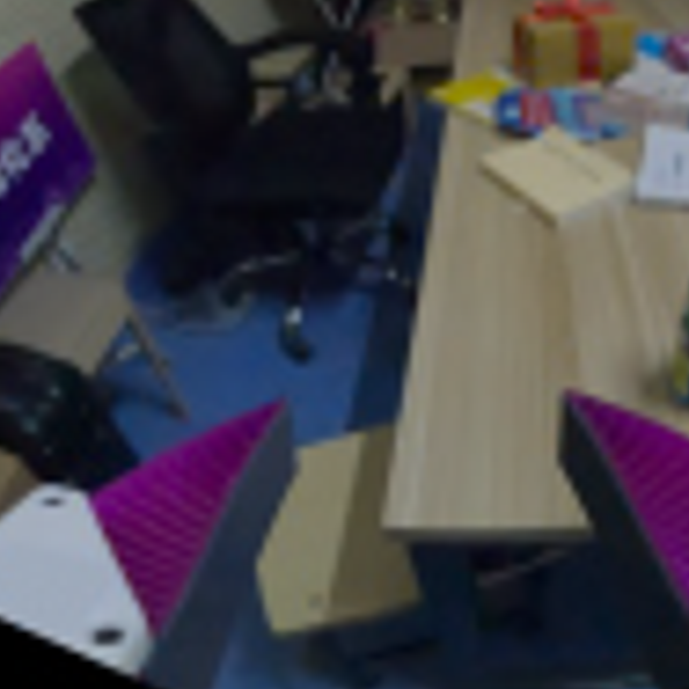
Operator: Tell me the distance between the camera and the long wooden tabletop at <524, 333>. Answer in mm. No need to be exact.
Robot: Roughly 655 mm
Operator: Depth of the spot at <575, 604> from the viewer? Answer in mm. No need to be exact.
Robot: Roughly 1100 mm
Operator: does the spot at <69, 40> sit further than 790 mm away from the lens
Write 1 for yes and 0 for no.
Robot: 1
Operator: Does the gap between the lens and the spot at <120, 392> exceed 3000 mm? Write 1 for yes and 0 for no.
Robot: 0
